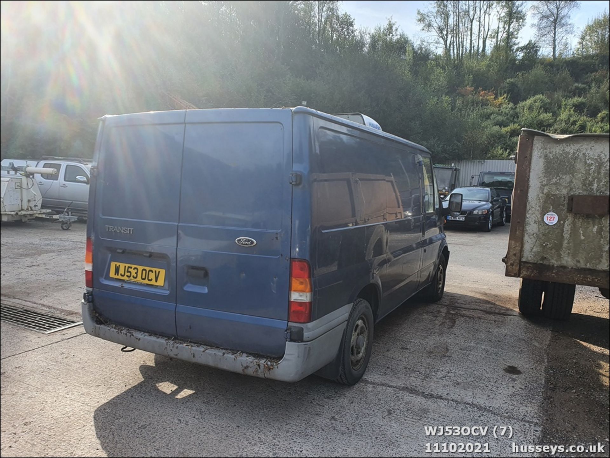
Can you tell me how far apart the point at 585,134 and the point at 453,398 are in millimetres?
2337

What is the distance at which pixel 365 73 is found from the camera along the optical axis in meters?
22.9

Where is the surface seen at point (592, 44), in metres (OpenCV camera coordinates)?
(25.72, -16.54, 40.00)

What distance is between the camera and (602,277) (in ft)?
11.4

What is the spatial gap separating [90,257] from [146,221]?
0.74 meters

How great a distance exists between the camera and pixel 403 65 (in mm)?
25875

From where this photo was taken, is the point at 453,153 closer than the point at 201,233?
No

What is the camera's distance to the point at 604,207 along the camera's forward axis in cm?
335

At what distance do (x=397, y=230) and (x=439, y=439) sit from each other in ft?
6.78

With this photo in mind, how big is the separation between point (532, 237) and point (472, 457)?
183 cm

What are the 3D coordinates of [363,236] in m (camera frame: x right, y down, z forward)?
(0.50, 0.06, 3.78)

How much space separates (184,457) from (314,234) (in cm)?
162

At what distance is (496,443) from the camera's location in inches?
120

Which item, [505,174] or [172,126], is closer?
[172,126]

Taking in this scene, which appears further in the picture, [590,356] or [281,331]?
[590,356]

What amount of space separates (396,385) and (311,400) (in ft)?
2.57

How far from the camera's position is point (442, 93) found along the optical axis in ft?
99.1

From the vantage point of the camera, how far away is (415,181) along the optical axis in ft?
17.1

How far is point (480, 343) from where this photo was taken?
4.94 m

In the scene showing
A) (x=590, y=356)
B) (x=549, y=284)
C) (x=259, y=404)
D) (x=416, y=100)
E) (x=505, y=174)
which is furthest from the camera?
(x=416, y=100)

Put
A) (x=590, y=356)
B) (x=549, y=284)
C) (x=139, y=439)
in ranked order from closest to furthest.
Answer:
(x=139, y=439)
(x=590, y=356)
(x=549, y=284)

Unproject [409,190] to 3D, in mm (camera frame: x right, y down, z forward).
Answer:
(1159, -425, 4973)

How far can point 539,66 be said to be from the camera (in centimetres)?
4231
